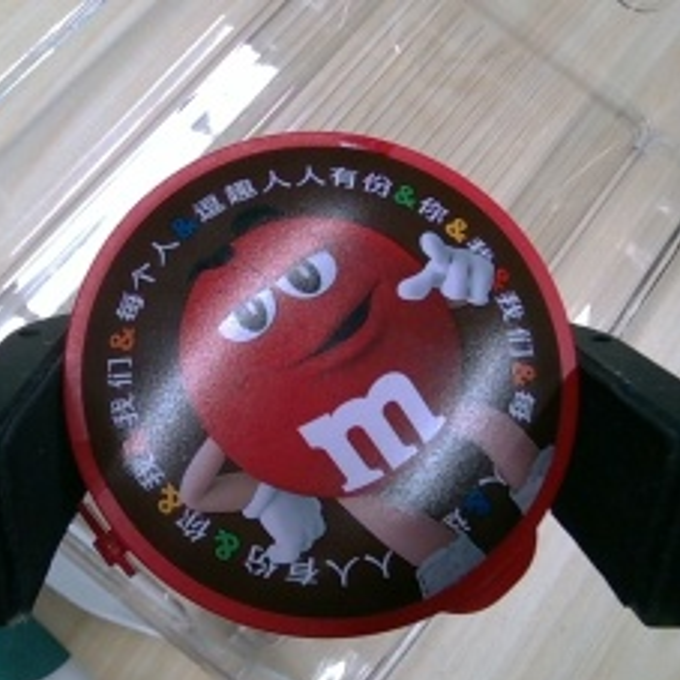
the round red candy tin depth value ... 7.6 cm
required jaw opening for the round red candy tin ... 6.2 cm
